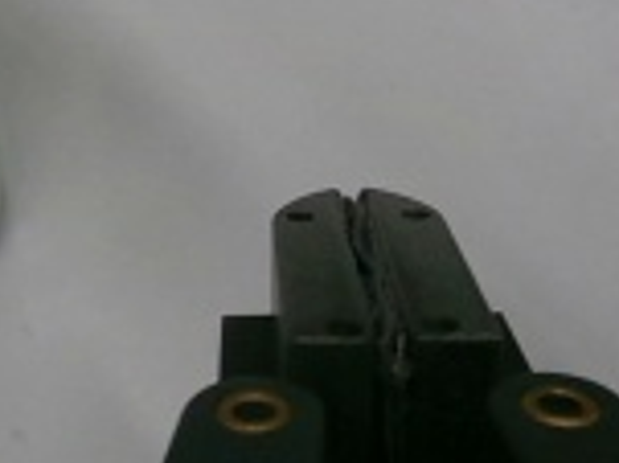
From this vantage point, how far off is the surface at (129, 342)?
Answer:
The surface at (129, 342) sits about 6.9 inches away.
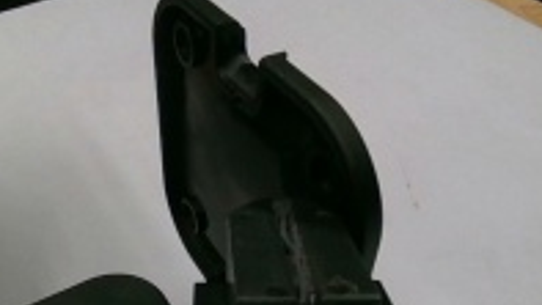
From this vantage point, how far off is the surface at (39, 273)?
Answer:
The surface at (39, 273) sits about 10.6 inches away.
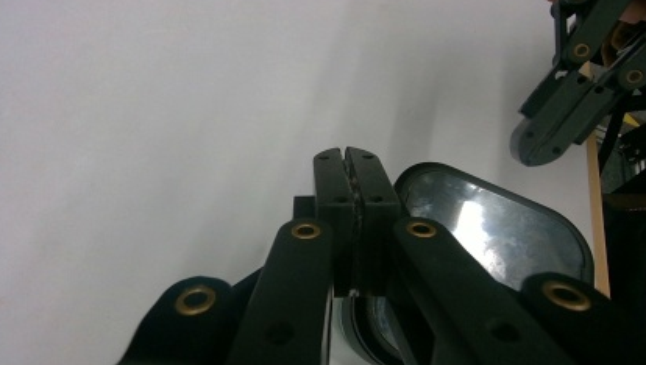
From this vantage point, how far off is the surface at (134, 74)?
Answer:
The surface at (134, 74) sits about 8.7 inches away.
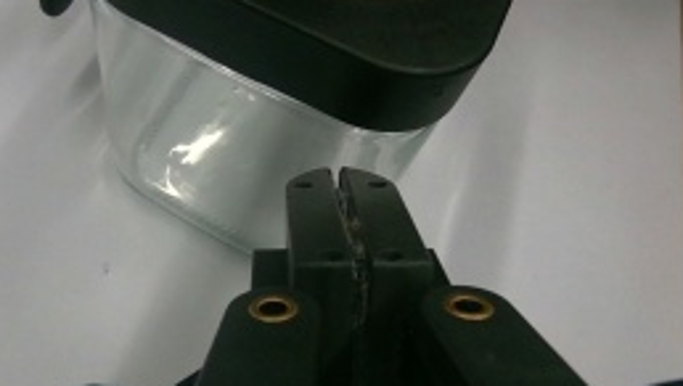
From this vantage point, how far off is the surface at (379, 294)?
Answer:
The surface at (379, 294) sits about 3.2 inches away.
